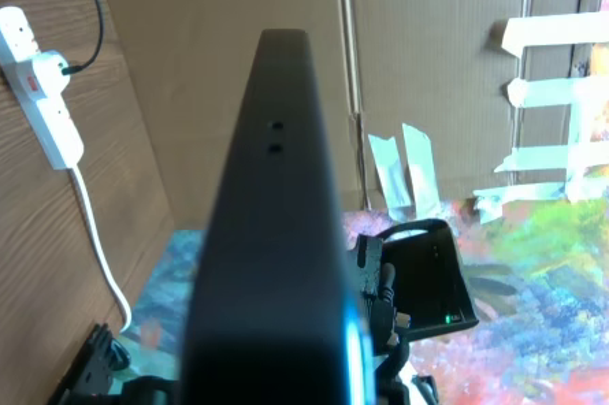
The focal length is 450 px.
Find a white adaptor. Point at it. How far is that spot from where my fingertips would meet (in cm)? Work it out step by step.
Where the fingertips would meet: at (257, 372), depth ≈ 9.5 cm
White adaptor: at (32, 67), depth ≈ 52.2 cm
Ahead = object depth − fingertip depth = 52.2 − 9.5 = 42.7 cm
Right of the fingertips ≈ -27.1 cm
Down from the fingertips ≈ -20.7 cm
Straight-line distance = √(ahead² + right² + down²) = √(42.7² + (-27.1)² + (-20.7)²) = 54.6 cm
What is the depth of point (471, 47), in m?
0.814
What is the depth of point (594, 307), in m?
1.068
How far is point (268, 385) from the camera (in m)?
0.045
